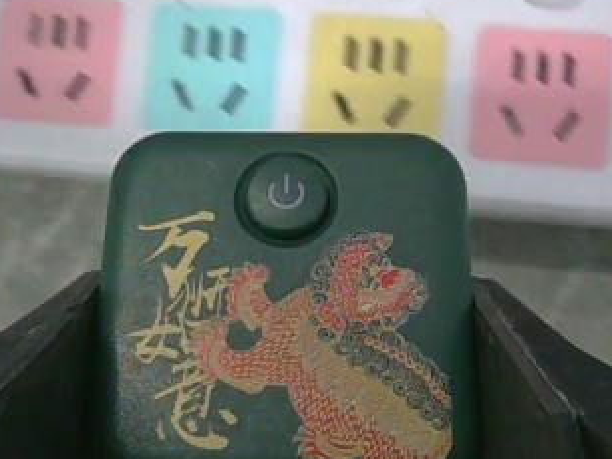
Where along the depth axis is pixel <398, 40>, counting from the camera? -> Its depth is about 21.5 cm.
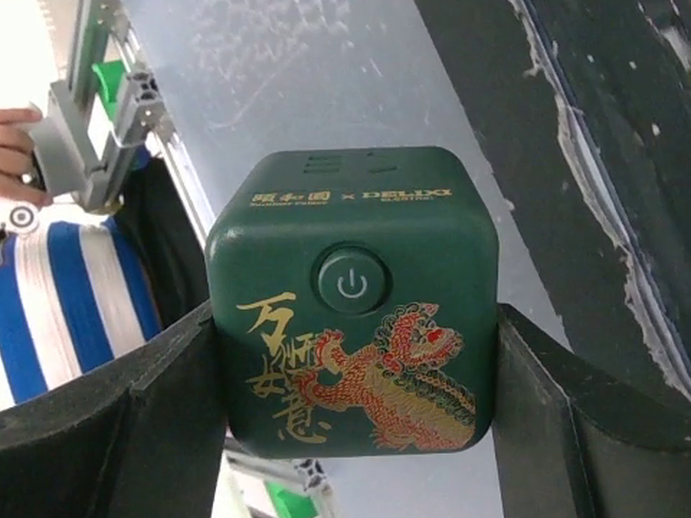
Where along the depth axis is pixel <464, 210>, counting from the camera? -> Its depth is about 11.6 cm.
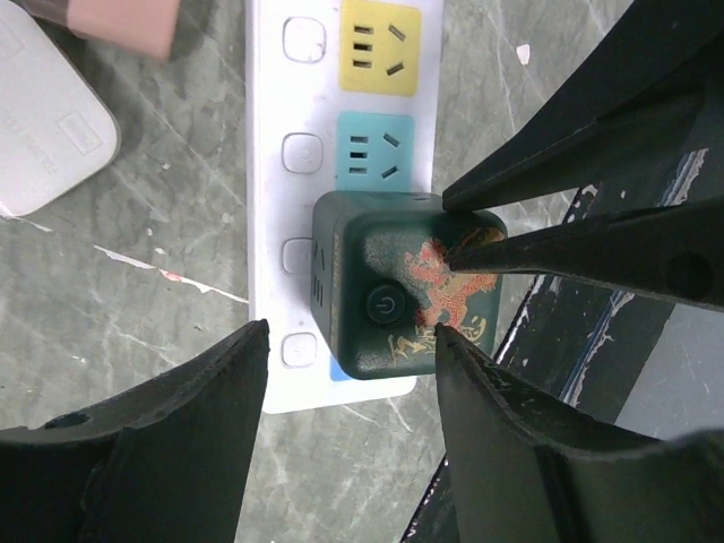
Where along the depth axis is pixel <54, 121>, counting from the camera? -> Its depth is about 17.7 cm.
